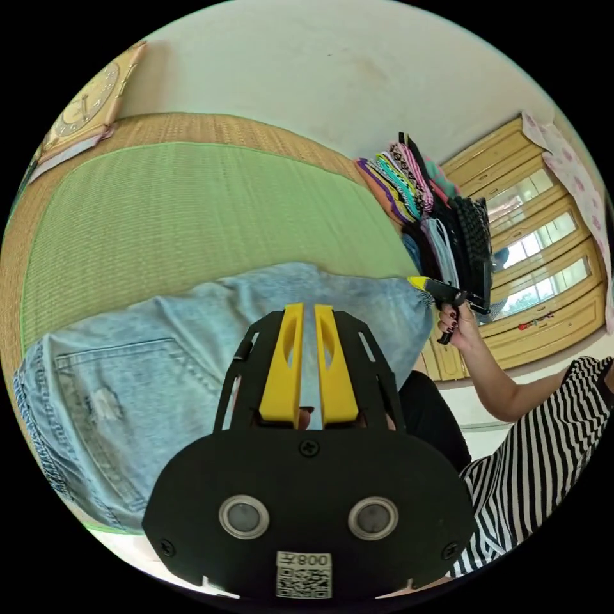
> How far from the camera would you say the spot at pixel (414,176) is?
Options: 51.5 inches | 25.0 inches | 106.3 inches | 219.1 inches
25.0 inches
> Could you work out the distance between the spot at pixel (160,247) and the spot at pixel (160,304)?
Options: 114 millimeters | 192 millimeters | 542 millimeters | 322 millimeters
114 millimeters
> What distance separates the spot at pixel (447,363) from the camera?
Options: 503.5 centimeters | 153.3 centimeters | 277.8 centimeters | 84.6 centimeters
153.3 centimeters
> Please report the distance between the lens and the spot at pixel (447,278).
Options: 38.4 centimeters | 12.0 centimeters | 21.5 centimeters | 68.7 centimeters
68.7 centimeters
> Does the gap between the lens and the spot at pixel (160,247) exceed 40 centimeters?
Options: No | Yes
No
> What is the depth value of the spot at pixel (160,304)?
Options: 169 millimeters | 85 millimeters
169 millimeters
